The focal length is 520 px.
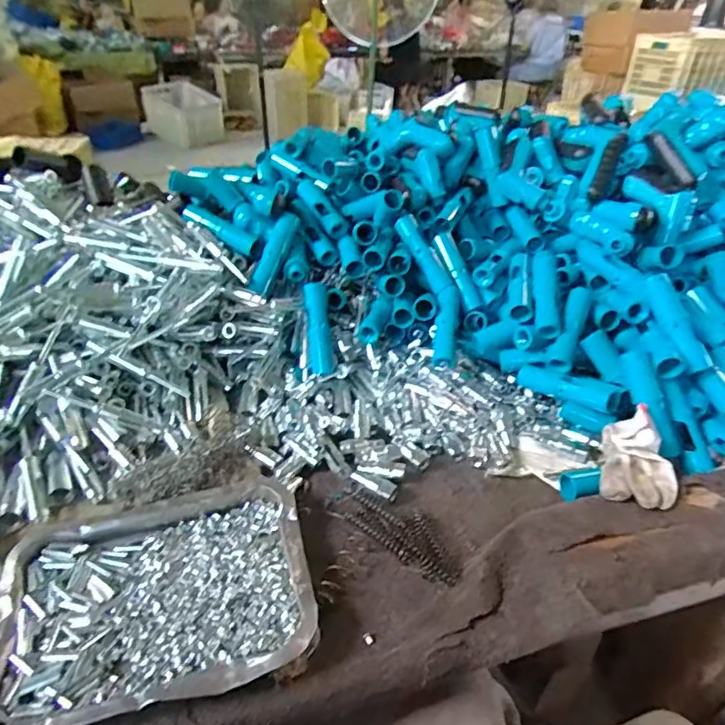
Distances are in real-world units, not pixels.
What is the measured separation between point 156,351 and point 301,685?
0.420 metres

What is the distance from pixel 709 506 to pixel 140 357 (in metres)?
0.639

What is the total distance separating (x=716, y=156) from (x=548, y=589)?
67.8 centimetres

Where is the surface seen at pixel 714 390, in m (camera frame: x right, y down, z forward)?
(0.398, 0.031, 0.584)

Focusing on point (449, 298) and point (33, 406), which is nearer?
point (33, 406)

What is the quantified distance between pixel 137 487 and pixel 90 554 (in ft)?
0.241

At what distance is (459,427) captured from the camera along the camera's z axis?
0.609m

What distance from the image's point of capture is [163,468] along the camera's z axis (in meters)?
0.526

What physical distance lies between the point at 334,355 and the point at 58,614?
409mm

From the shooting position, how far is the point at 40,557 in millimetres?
455

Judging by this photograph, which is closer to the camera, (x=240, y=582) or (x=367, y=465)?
(x=240, y=582)

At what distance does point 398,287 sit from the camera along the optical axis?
0.723 m

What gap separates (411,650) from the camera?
0.414 metres

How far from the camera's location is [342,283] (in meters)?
0.717

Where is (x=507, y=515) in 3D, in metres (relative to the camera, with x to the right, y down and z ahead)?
(0.149, 0.157, 0.530)

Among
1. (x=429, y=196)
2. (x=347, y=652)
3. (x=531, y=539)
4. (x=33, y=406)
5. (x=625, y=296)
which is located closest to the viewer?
(x=347, y=652)

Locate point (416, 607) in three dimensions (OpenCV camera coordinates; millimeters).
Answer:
(47, 212, 446)

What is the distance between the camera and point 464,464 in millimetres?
584

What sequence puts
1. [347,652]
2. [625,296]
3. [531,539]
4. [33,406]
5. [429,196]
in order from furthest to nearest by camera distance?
[429,196], [625,296], [33,406], [531,539], [347,652]

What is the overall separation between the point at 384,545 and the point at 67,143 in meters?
2.241

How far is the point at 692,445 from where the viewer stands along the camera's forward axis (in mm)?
570

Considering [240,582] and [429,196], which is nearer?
[240,582]

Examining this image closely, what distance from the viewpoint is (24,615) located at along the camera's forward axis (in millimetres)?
415
